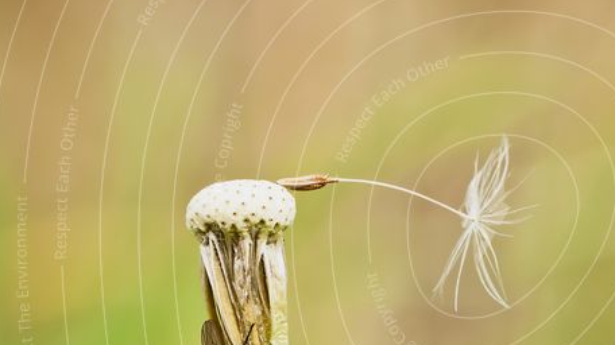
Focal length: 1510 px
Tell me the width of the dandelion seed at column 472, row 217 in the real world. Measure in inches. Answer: The dandelion seed at column 472, row 217 is approximately 0.5 inches in width.
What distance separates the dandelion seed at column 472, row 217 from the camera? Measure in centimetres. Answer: The dandelion seed at column 472, row 217 is at a depth of 10.3 centimetres.
